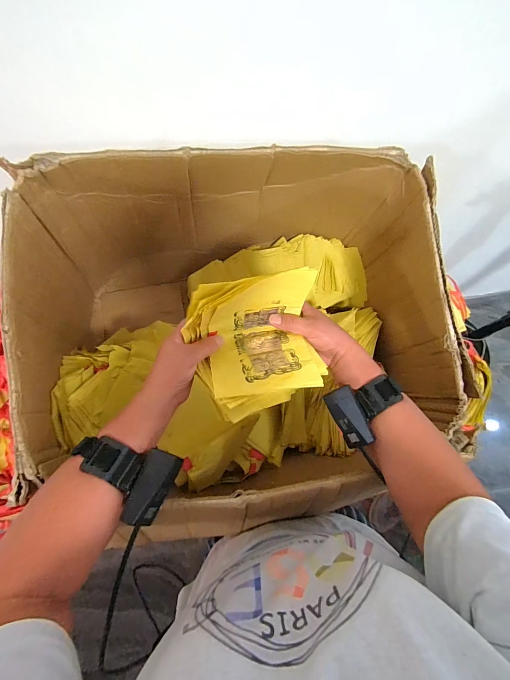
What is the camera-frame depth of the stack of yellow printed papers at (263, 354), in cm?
36.0
